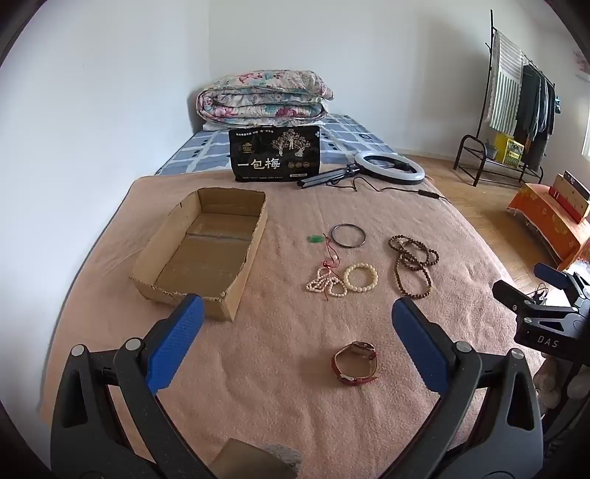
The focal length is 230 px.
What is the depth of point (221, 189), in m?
0.455
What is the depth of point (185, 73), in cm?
86.6
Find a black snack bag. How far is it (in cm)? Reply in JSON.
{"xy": [275, 155], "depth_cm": 56.7}
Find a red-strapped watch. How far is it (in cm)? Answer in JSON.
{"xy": [356, 363], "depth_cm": 25.1}
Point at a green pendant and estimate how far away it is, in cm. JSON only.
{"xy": [316, 240], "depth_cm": 43.2}
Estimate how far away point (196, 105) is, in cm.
108.9
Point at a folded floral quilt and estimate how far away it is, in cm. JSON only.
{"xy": [264, 98], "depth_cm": 105.8}
